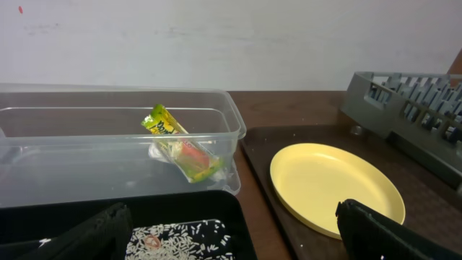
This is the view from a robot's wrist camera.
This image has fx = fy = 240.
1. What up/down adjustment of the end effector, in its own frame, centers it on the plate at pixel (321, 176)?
down 6.1 in
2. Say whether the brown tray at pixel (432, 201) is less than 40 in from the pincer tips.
yes
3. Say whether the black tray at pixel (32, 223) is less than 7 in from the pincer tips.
no
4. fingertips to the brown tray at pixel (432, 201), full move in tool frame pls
right 11.9 in / down 7.0 in / forward 7.8 in
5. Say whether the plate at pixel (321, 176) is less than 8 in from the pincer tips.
no
